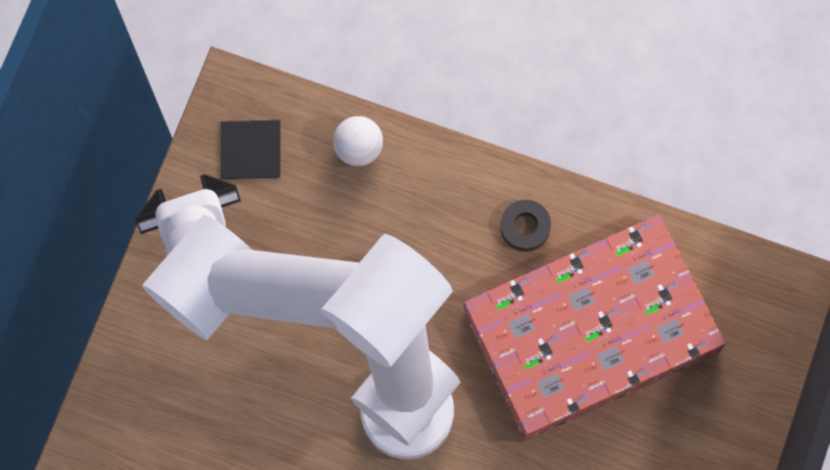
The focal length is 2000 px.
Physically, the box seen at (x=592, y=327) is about 0.3 m in length.
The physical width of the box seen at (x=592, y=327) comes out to 0.2 m.
